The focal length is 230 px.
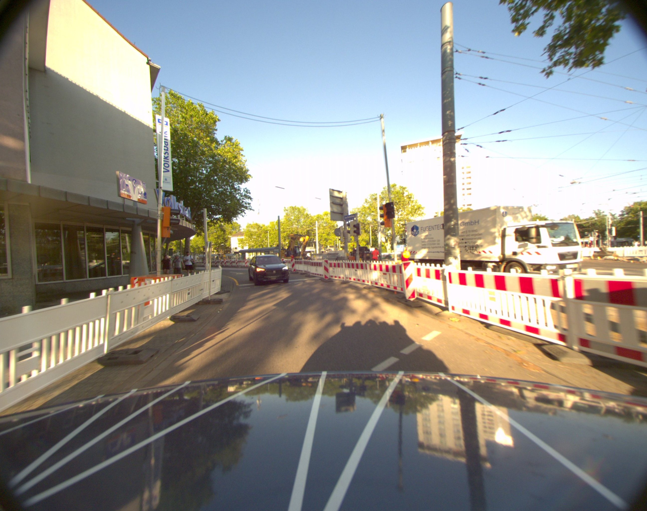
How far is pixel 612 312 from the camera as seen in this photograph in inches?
93.0

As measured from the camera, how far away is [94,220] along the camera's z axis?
8.35 m

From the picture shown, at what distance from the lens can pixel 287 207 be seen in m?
76.3

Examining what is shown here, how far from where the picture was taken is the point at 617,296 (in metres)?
6.79

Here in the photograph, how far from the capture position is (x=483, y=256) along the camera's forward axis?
35.8ft

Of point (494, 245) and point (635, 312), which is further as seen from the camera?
point (494, 245)

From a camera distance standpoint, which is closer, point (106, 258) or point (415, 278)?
point (415, 278)

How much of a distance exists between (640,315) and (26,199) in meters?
11.1

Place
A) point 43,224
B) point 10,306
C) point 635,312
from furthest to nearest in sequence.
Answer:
point 43,224
point 10,306
point 635,312

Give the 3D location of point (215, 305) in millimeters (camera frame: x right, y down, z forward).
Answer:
(-3694, 1608, 7660)

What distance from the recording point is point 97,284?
1051 cm

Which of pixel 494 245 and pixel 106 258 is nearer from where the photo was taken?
pixel 494 245

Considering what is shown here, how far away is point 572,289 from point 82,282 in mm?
19431

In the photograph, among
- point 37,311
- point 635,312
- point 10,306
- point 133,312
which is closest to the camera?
point 635,312

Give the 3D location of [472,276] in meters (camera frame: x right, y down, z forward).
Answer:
(8.53, 1.04, 13.13)

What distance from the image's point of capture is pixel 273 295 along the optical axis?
9.72m

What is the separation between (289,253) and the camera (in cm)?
3269

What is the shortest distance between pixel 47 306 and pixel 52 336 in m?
7.94

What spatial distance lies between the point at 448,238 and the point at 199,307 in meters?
10.9

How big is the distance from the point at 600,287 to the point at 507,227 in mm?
3680

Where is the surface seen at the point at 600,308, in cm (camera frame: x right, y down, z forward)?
(298, 55, 246)

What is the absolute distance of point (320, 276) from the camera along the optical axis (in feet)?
43.4

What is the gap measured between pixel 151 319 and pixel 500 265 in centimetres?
1373
